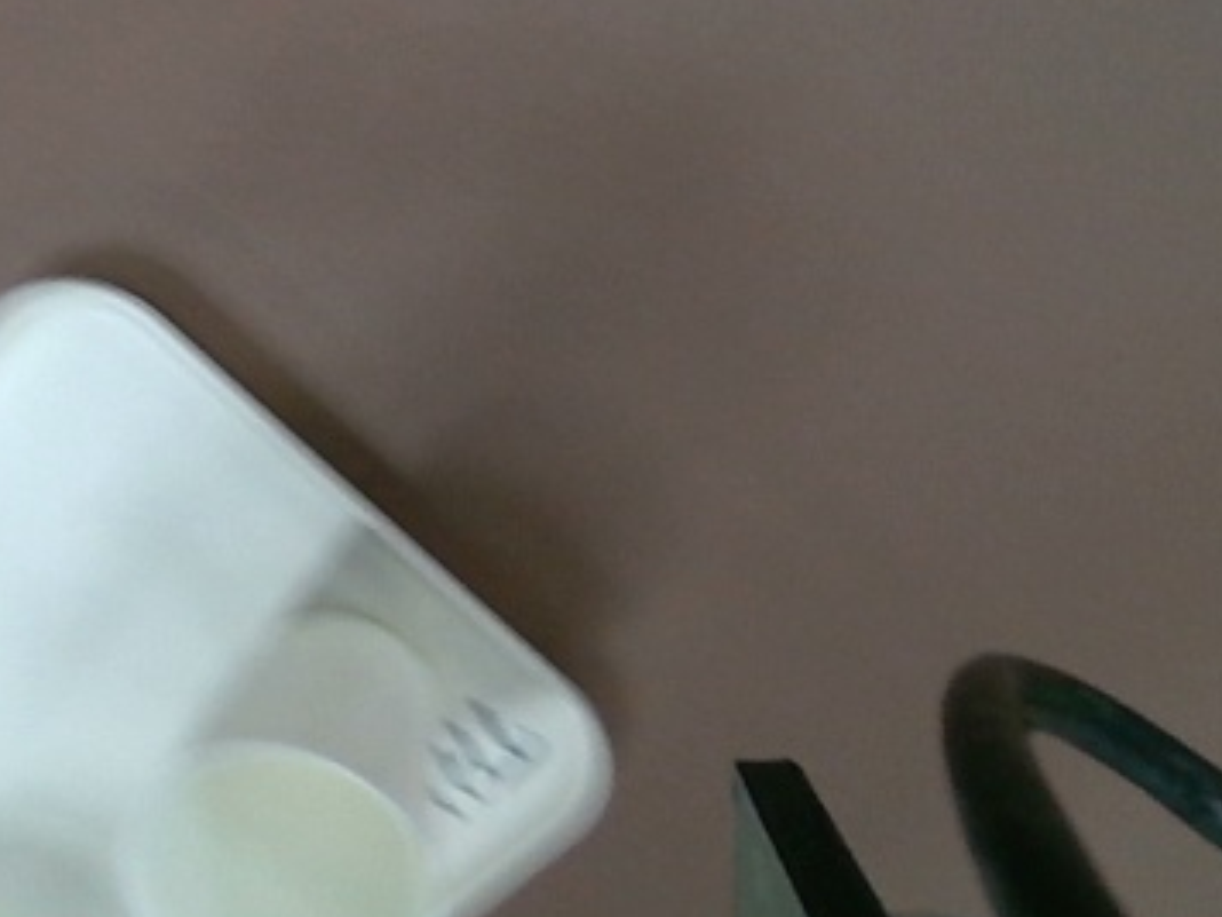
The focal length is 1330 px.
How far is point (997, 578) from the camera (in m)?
0.36
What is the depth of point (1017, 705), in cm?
14.8
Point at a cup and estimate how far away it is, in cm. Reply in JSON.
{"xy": [276, 853], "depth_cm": 31.9}
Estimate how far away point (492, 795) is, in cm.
39.2
